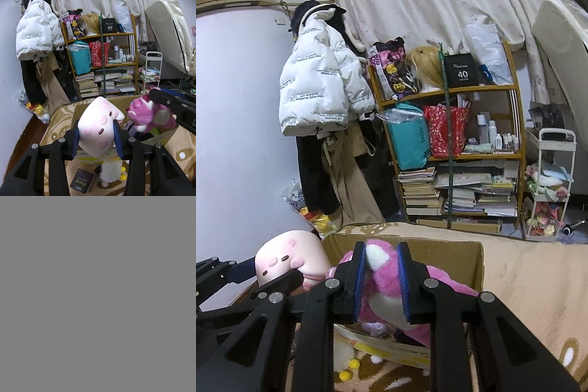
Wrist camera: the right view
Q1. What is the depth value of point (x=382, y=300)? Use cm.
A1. ~10.2 cm

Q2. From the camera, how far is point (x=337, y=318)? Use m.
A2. ~0.063 m

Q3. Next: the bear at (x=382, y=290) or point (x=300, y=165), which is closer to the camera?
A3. the bear at (x=382, y=290)

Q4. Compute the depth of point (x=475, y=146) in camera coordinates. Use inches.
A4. ~32.8 in

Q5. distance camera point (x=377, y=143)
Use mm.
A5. ~1071 mm

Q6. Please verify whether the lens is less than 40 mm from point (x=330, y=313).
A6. no

